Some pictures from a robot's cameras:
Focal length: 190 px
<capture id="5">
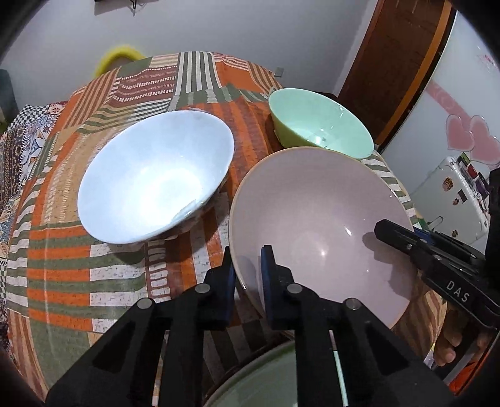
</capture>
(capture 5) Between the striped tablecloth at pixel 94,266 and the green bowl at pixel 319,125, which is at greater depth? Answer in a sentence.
In terms of distance to the camera, between the striped tablecloth at pixel 94,266 and the green bowl at pixel 319,125 the larger belongs to the green bowl.
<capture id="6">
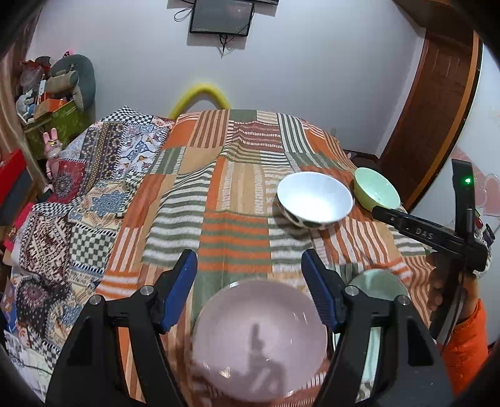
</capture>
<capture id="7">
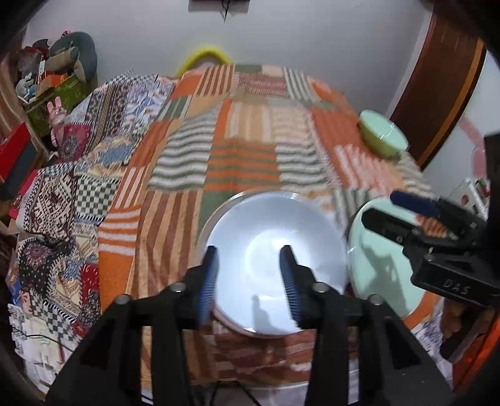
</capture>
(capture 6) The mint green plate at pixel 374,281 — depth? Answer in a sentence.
The mint green plate at pixel 374,281 appears at a camera distance of 25.6 cm.
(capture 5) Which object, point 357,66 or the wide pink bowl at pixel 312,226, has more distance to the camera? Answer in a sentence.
Comparing the wide pink bowl at pixel 312,226 and point 357,66, the more distant object is point 357,66.
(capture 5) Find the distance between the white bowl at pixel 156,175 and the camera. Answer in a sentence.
The camera sees the white bowl at pixel 156,175 at a depth of 17.8 cm.
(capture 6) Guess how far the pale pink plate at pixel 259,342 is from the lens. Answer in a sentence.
The distance between the camera and the pale pink plate at pixel 259,342 comes out to 20.4 cm.
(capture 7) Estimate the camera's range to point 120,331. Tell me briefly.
Point 120,331 has a depth from the camera of 4.6 cm.
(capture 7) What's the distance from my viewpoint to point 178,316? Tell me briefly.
The z-distance from the camera to point 178,316 is 6.3 cm.
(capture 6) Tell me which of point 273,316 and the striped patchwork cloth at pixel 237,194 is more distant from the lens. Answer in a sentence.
For point 273,316 versus the striped patchwork cloth at pixel 237,194, the deeper object is the striped patchwork cloth at pixel 237,194.
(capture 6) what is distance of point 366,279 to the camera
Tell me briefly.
Measured from the camera, point 366,279 is 25.5 cm away.
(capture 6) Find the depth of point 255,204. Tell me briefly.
Along the camera's viewing axis, point 255,204 is 37.4 cm out.
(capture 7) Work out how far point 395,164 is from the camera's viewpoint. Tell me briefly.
Point 395,164 appears at a camera distance of 35.6 cm.
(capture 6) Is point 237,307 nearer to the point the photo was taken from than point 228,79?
Yes.
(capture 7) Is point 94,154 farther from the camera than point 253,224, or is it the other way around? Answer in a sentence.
Out of point 94,154 and point 253,224, the one further from the camera is point 94,154.
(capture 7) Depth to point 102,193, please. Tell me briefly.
Point 102,193 has a depth from the camera of 38.9 cm.
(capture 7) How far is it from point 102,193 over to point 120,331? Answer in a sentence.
The direct distance between point 102,193 and point 120,331 works out to 48.6 cm.
